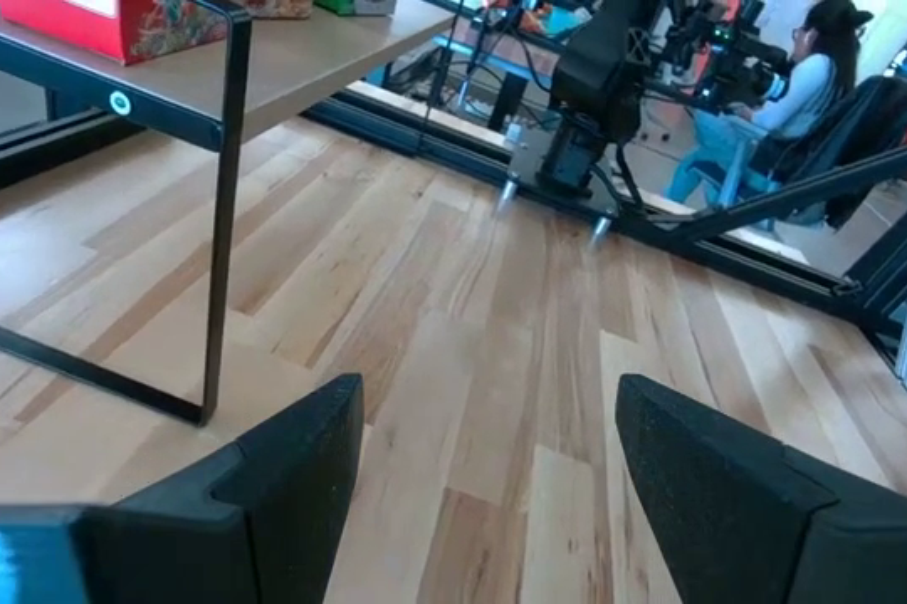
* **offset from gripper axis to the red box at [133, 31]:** left by 11.6 cm, up by 8.1 cm
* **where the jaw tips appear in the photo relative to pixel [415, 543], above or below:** above
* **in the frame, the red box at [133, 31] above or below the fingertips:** above
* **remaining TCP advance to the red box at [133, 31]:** 10.4 cm
